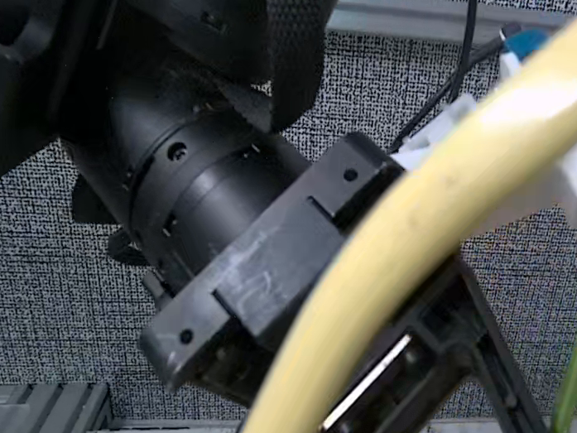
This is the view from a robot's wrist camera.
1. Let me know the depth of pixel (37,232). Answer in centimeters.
60.5 cm.
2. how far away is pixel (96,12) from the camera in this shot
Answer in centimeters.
I'd say 17.2 cm.
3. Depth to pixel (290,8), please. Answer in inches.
Approximately 5.7 in.
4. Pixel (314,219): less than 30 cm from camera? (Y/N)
Y.
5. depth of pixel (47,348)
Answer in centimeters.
I'd estimate 65.1 cm.
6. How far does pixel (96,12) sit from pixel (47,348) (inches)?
Around 21.7 in.
